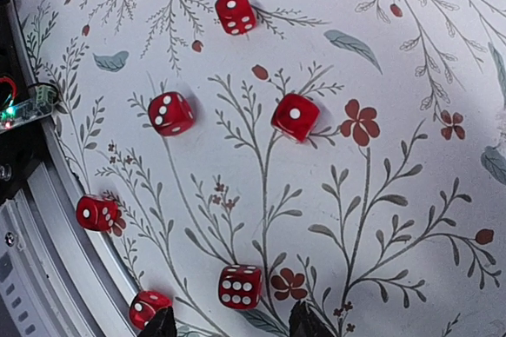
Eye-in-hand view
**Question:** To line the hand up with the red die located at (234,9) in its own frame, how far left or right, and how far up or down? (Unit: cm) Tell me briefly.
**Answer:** Move 0.1 cm to the right and 10.1 cm up.

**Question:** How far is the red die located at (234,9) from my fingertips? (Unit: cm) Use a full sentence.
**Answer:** Distance from the claw tips to the red die located at (234,9) is estimated at 12.8 cm.

